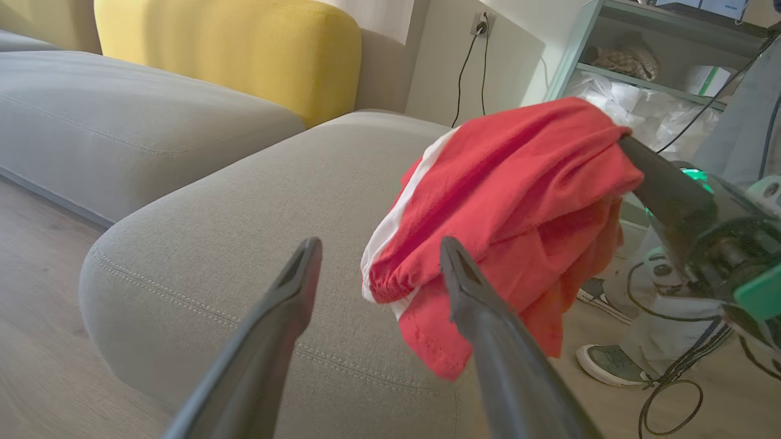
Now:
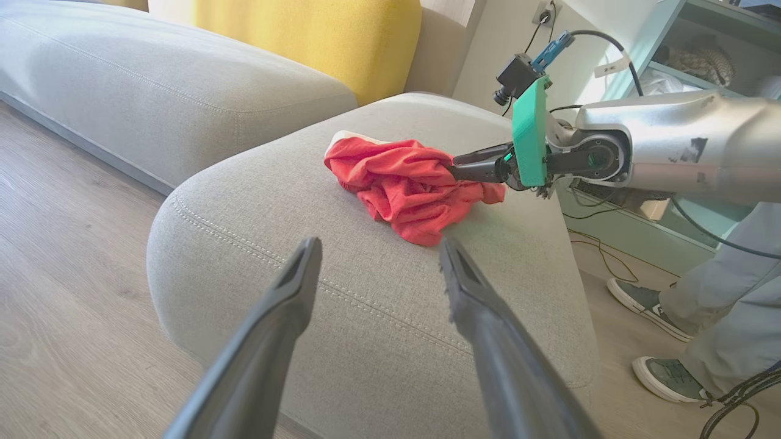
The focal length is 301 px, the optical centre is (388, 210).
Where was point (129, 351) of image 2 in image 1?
[82, 386]
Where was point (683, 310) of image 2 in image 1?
[624, 296]
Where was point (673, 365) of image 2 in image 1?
[614, 351]
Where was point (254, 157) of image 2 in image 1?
[171, 201]
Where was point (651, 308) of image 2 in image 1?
[599, 297]
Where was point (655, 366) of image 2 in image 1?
[596, 353]
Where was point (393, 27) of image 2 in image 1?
[331, 53]
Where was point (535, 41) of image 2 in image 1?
[473, 52]
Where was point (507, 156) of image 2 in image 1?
moved
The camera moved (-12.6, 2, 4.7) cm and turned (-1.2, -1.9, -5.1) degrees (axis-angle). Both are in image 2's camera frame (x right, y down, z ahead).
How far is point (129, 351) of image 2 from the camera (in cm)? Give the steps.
Match in image 1: (82, 386)
Lens distortion: too large to triangulate
Depth by eye ≈ 47.9 cm
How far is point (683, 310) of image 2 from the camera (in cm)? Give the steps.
Match in image 1: (624, 296)
Lens distortion: too large to triangulate
Depth by eye ≈ 80.2 cm
